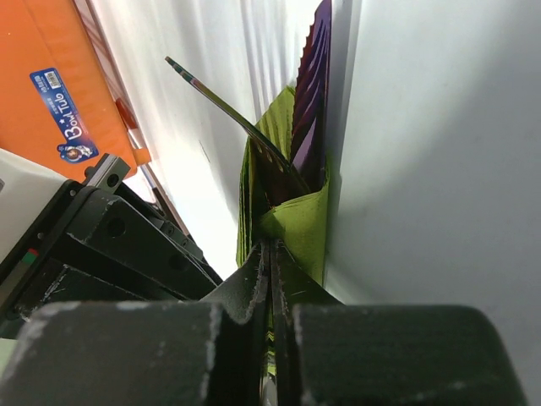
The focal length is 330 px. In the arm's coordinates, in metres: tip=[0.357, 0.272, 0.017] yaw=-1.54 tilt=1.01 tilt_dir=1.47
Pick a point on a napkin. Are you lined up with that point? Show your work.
Napkin: pixel (304, 221)
Where the gripper would land if lowered straight down: (287, 234)
Error right in the picture: about 0.022 m
Error up in the picture: about 0.034 m
Picture right, in the arm's axes = (cos(yaw), sin(yaw)) = (cos(-1.54), sin(-1.54)) = (0.031, -1.000)
Picture up, in the arm's axes = (-sin(yaw), cos(yaw)) = (1.000, 0.031)
Move = error right * picture right + error up * picture up = 0.022 * (0.031, -1.000) + 0.034 * (1.000, 0.031) = (0.035, -0.021) m
Target = tip + move = (0.357, 0.272) + (0.035, -0.021) = (0.392, 0.251) m
Length of the move = sqrt(0.035^2 + (-0.021)^2) = 0.041 m
Lined up (within 0.02 m)? 0.041 >= 0.02, so no
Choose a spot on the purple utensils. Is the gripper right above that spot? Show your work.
Purple utensils: pixel (312, 110)
Where the gripper would land if lowered straight down: (287, 234)
Error right in the picture: about 0.019 m
Error up in the picture: about 0.073 m
Picture right, in the arm's axes = (cos(yaw), sin(yaw)) = (cos(-1.54), sin(-1.54)) = (0.031, -1.000)
Picture up, in the arm's axes = (-sin(yaw), cos(yaw)) = (1.000, 0.031)
Move = error right * picture right + error up * picture up = 0.019 * (0.031, -1.000) + 0.073 * (1.000, 0.031) = (0.074, -0.017) m
Target = tip + move = (0.357, 0.272) + (0.074, -0.017) = (0.431, 0.255) m
Length of the move = sqrt(0.074^2 + (-0.017)^2) = 0.076 m
Lined up (within 0.02 m)? 0.076 >= 0.02, so no
